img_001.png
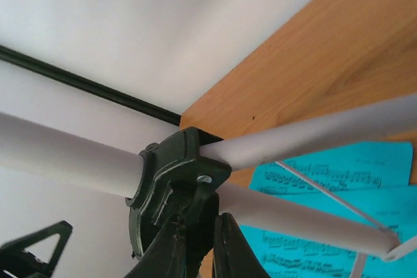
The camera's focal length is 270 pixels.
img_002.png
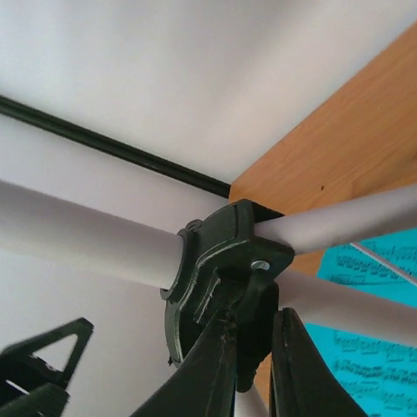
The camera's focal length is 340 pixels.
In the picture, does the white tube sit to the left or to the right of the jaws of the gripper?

Left

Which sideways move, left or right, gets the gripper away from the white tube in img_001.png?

Right

